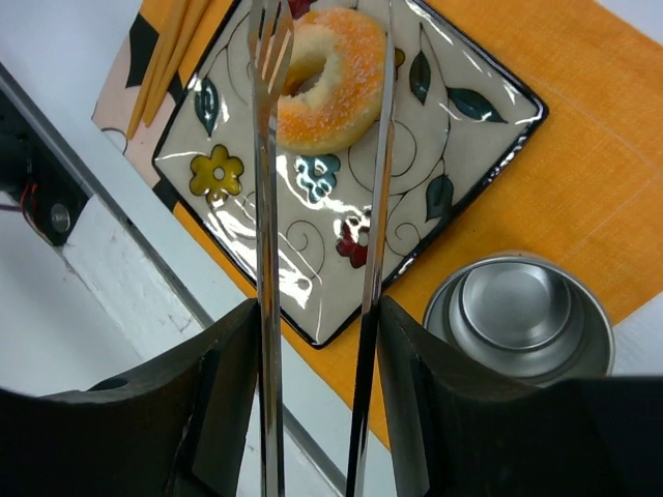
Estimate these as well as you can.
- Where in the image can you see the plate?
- (311, 243)
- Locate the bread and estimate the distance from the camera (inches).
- (329, 78), 9.2 inches
